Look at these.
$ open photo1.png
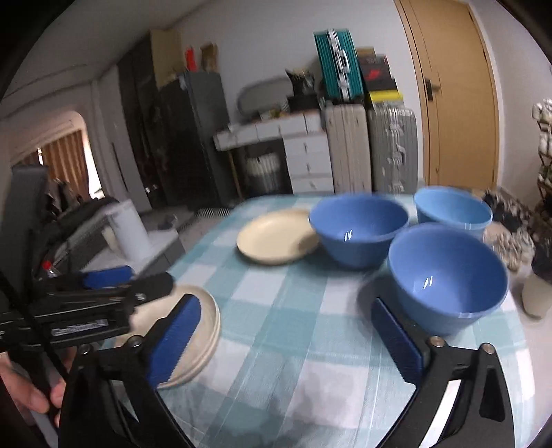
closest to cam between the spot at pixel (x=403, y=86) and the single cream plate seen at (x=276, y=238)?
The single cream plate seen at (x=276, y=238).

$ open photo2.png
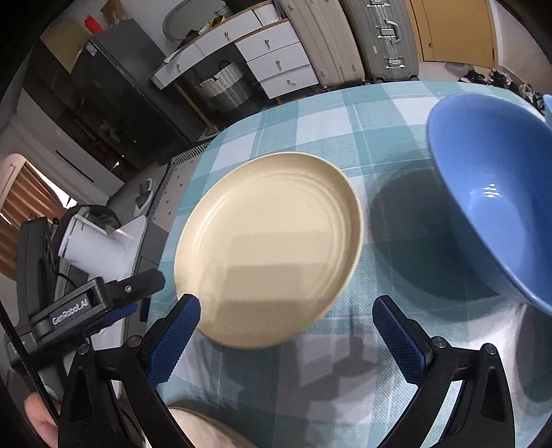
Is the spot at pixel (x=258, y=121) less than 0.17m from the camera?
No.

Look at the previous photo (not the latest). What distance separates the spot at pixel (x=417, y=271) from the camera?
0.257m.

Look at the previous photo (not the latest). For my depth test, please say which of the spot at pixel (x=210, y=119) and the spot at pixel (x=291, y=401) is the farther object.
The spot at pixel (x=210, y=119).

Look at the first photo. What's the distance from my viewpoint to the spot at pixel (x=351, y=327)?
0.243m.

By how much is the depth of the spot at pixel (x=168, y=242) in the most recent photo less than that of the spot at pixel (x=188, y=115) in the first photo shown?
1.229m.

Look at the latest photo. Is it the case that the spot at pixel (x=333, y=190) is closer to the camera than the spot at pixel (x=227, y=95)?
Yes.

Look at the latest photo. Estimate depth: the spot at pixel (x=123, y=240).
0.571m.

